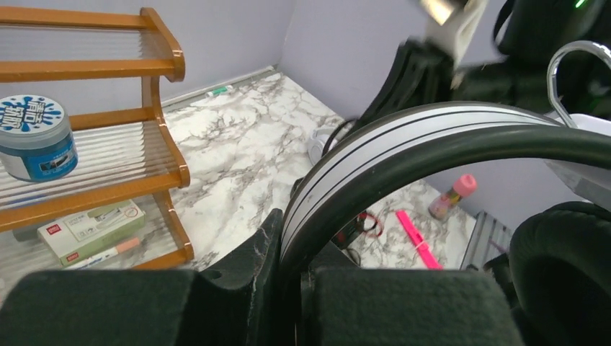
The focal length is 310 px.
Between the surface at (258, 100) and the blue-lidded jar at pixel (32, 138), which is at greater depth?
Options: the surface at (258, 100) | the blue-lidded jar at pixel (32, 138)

the surface at (258, 100)

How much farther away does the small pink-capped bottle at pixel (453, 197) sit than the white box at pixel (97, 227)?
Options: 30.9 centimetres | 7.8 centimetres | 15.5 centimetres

30.9 centimetres

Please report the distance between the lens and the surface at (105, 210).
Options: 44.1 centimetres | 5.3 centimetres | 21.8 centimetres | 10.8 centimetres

44.1 centimetres

